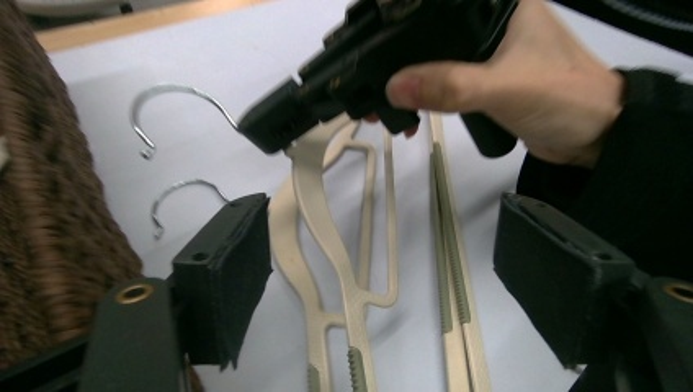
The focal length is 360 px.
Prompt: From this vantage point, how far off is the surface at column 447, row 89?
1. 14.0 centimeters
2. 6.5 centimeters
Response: 1

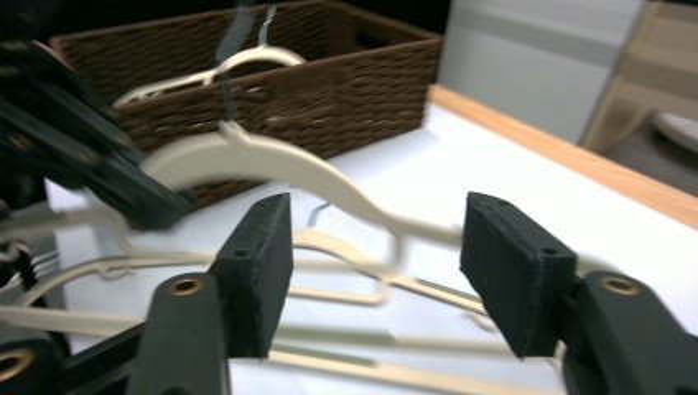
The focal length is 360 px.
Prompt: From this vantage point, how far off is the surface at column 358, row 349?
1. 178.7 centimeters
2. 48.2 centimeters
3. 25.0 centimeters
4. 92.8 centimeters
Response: 3

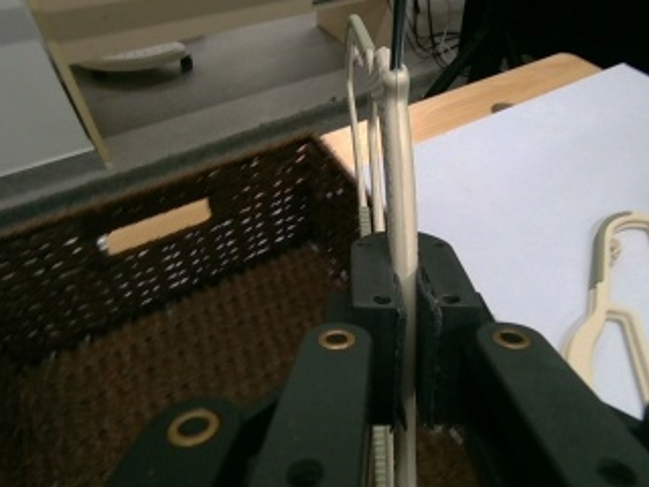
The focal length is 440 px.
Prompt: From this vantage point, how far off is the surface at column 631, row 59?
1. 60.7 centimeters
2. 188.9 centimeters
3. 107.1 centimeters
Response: 3

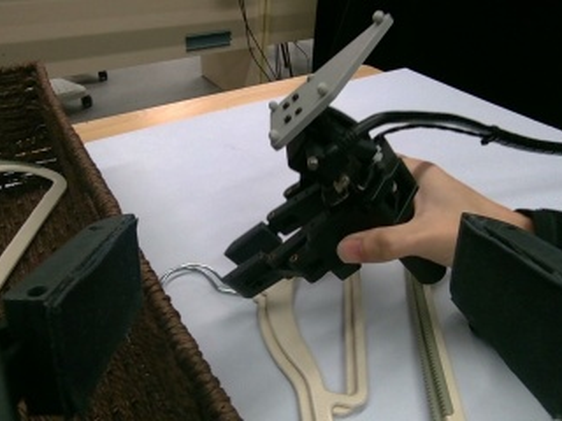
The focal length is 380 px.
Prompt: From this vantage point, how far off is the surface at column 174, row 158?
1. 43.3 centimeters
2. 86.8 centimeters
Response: 1

